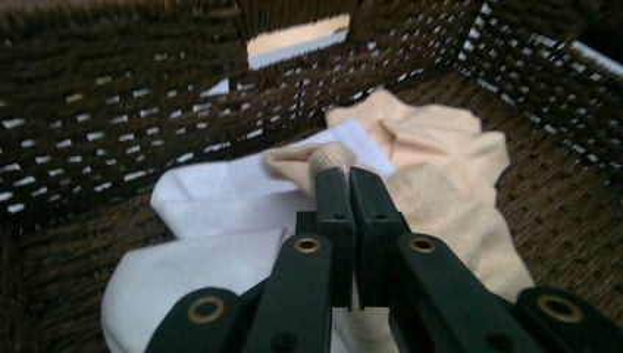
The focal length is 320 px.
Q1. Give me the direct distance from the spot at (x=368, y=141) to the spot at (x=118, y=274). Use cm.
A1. 16.8 cm

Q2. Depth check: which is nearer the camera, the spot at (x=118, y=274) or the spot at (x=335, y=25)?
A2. the spot at (x=118, y=274)

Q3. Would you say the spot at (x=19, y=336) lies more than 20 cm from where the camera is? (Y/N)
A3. N

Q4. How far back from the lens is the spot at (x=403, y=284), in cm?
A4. 6.9 cm

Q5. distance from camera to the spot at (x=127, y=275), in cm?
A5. 15.7 cm

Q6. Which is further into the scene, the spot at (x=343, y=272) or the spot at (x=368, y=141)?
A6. the spot at (x=368, y=141)

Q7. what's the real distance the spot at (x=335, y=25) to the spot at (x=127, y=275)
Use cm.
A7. 20.5 cm

